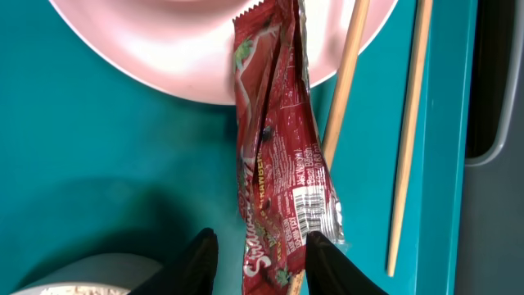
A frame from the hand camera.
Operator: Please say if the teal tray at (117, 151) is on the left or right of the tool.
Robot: My answer: left.
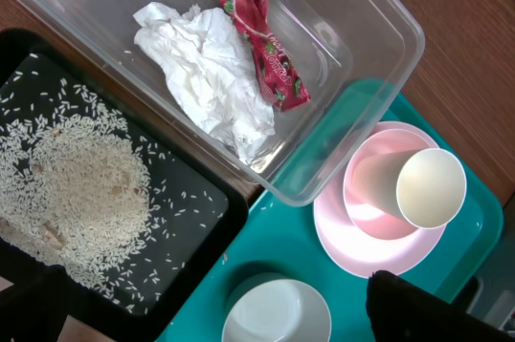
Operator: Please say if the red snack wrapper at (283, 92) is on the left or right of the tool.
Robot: My answer: right.
